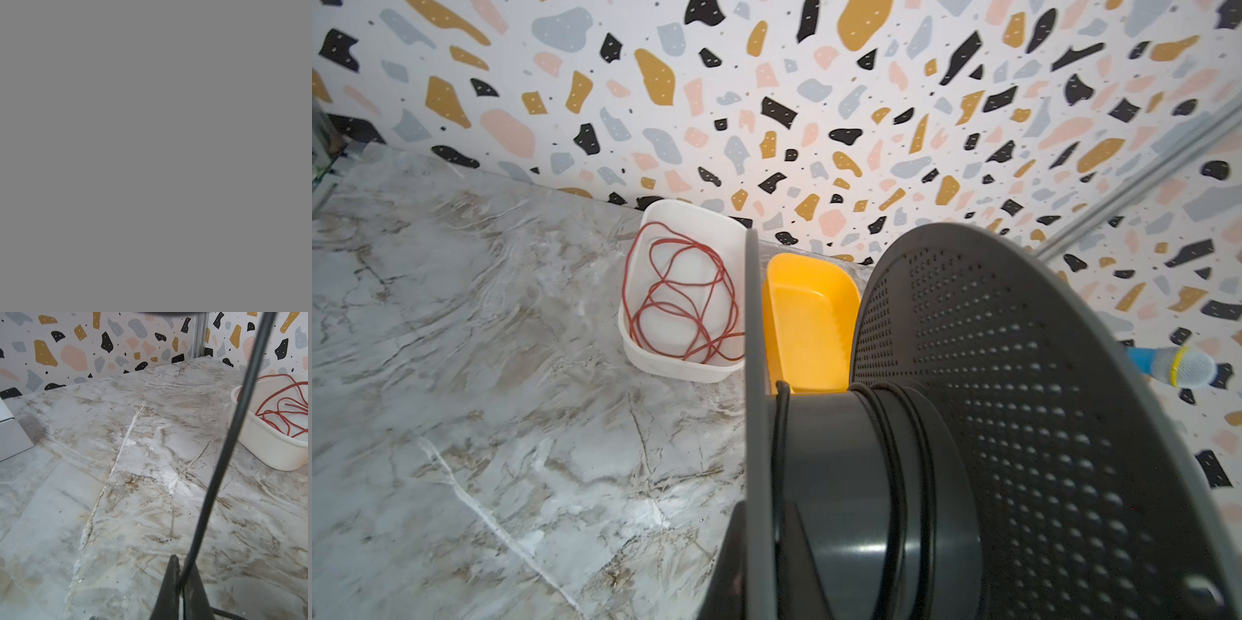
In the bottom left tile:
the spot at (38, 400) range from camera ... 40.3 centimetres
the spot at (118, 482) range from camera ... 25.2 centimetres
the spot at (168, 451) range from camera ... 28.6 centimetres
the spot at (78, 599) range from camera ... 17.0 centimetres
